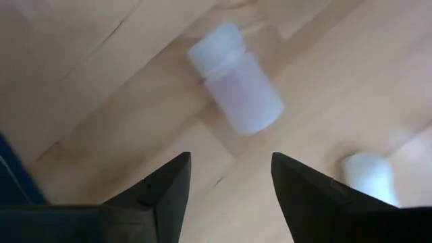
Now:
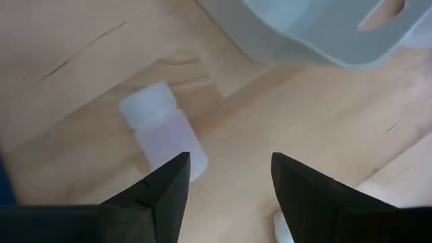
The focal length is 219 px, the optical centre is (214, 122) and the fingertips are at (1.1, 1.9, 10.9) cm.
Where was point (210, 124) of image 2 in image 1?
[279, 67]
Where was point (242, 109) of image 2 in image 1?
[306, 49]
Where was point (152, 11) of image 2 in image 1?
out of view
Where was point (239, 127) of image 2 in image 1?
[305, 69]
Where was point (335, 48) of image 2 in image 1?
out of view
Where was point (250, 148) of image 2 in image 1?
[318, 90]
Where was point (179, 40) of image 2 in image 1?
out of view
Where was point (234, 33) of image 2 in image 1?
out of view
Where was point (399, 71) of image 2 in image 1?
out of view
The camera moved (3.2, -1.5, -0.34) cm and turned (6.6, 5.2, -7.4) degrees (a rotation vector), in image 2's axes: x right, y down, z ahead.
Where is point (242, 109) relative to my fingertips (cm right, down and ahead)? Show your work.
In image 1: (306, 49)
Lens distortion: small
Corrected for the turn = (306, 49) rotated by (-6.6, -5.2, 7.4) degrees = (288, 88)
Parallax in x = 288 - 242 = 46 px
Pixels from centre = 288 - 214 = 74 px
Depth = (focal length * move right - pixels from centre * move ahead) / parallax = (219 * 3.2 - 74 * (-0.34)) / 46 = (700.8 - (-25.16)) / 46 = 725.96 / 46 = 15.8 cm
Right of the camera = (x - centre x) * depth / focal length = (242 - 214) * 15.8 / 219 = 2.0 cm
Down from the camera = (y - centre y) * depth / focal length = (109 - 122) * 15.8 / 219 = -0.9 cm
From the fingertips = (right, down, depth) - fingertips = (2.0, -0.9, 15.8) - (1.1, 1.9, 10.9) = (0.9, -2.8, 4.9) cm
Would closing now pinch that exact spot? no
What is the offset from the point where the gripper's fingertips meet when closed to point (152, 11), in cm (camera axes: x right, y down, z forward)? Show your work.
In image 1: out of view, so can't triangulate
Estimated depth: about 13.9 cm
Right of the camera = (x - centre x) * depth / focal length = (152 - 214) * 13.9 / 219 = -3.9 cm
Down from the camera = (y - centre y) * depth / focal length = (11 - 122) * 13.9 / 219 = -7.0 cm
From the fingertips = (right, down, depth) - fingertips = (-3.9, -7.0, 13.9) - (1.1, 1.9, 10.9) = (-5.0, -8.9, 3.0) cm
Would closing now pinch that exact spot? no
